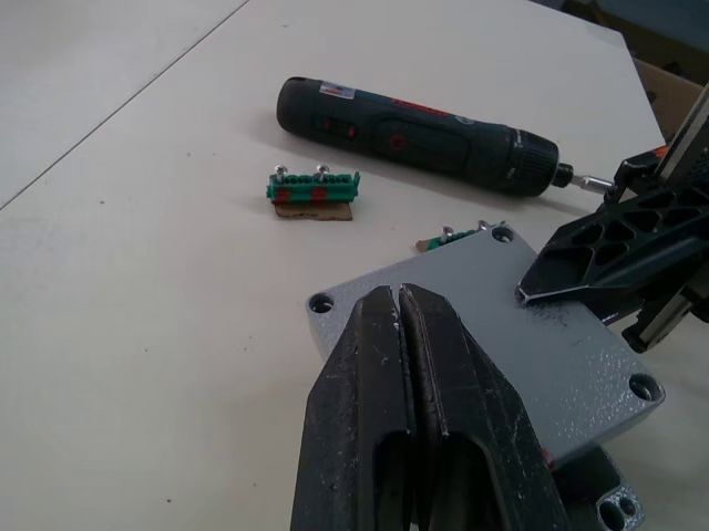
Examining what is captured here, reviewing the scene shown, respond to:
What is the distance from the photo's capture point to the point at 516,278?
0.14 metres

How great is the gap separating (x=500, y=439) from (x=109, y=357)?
15.0cm

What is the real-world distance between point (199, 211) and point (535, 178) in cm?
19.2

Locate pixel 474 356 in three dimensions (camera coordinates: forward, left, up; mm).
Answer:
(71, -19, -15)

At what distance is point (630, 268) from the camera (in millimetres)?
126

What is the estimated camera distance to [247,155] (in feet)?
0.82

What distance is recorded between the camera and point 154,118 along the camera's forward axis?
0.25 meters

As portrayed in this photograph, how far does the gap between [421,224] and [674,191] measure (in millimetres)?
124

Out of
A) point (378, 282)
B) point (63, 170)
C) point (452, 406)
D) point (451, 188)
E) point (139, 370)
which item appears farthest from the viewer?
point (451, 188)

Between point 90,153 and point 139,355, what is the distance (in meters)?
0.12

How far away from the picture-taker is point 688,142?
0.14 metres

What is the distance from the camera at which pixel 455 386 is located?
0.206 ft

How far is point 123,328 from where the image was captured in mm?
168

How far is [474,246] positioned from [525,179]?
0.459 ft

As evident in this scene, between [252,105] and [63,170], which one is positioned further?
[252,105]

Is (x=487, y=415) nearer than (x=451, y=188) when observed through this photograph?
Yes

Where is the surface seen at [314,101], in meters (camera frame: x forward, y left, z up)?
(0.244, 0.023, 0.092)

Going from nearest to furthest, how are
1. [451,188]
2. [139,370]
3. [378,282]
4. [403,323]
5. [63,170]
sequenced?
1. [403,323]
2. [378,282]
3. [139,370]
4. [63,170]
5. [451,188]

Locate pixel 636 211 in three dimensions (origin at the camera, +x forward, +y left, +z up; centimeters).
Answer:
(13.6, -8.8, 1.7)

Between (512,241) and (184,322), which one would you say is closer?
(512,241)

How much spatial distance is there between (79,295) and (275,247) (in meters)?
0.08

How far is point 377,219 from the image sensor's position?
0.24 m

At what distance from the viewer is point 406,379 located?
0.07 metres
